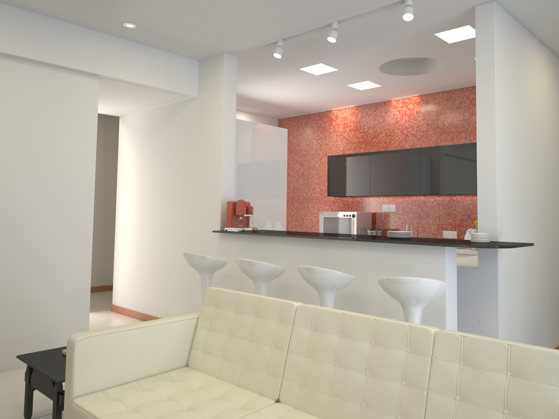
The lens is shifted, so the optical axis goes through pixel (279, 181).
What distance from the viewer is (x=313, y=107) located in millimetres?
8106

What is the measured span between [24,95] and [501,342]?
429 centimetres

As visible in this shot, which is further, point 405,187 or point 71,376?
point 405,187

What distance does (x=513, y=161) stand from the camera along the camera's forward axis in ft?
13.8

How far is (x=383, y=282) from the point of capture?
321 centimetres

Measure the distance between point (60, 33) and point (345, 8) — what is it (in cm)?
266

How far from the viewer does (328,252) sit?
4226mm

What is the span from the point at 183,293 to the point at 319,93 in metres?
3.47

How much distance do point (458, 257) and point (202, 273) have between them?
330 centimetres

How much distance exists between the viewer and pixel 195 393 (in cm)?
257

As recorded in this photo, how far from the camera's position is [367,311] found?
12.9 feet

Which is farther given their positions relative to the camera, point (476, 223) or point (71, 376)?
point (476, 223)

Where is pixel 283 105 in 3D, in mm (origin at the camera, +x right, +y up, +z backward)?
(68, 1255, -7980)

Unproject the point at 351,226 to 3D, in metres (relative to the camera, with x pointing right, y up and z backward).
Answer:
(1.09, -0.68, -7.25)

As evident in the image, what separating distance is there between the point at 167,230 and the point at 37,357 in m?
2.79

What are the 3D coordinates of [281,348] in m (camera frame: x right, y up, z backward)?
(0.01, -0.89, -2.56)

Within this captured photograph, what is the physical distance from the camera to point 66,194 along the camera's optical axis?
4627 mm

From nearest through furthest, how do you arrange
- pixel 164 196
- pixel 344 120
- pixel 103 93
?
pixel 103 93 → pixel 164 196 → pixel 344 120

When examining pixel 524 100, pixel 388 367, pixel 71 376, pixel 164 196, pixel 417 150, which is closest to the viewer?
pixel 388 367

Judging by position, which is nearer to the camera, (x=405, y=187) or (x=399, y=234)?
(x=399, y=234)

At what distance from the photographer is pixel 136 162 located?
656cm

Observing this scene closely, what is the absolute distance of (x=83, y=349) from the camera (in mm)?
2545

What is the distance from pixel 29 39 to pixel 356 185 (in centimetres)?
477
